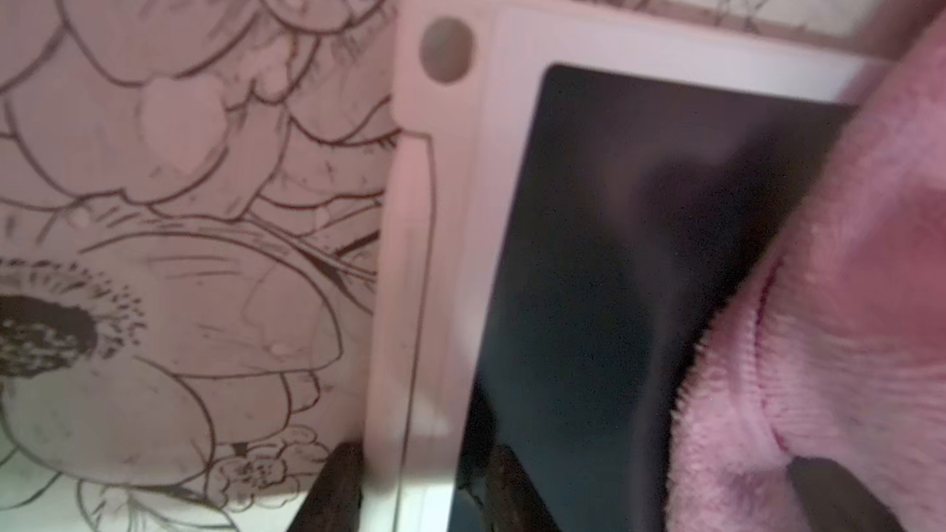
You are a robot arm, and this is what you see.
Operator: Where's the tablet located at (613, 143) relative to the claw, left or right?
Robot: Right.
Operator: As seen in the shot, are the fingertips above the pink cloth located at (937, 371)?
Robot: No.
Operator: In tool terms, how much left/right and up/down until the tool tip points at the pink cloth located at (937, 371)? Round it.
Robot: Right 8 cm; up 4 cm.
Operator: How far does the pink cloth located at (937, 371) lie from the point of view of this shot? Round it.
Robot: About 7 cm.
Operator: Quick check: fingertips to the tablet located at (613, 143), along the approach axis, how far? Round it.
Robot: About 1 cm.
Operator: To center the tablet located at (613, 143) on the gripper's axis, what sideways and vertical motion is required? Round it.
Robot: Right 3 cm; up 6 cm.
